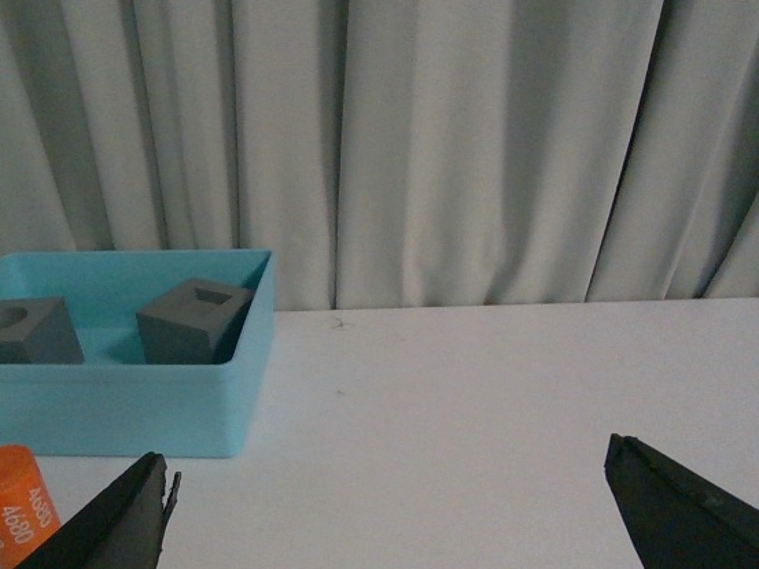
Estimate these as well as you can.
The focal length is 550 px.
How far ahead of the fingertips, along the approach axis, is the orange cylinder at x=0, y=484, in m?
0.175
Which way should I jog the tool to line it up with the orange cylinder at x=0, y=484, left or right?
left
Based on the wrist camera, what up or down move of the end effector aligns it with the orange cylinder at x=0, y=484, in m? Positive means up.
-0.187
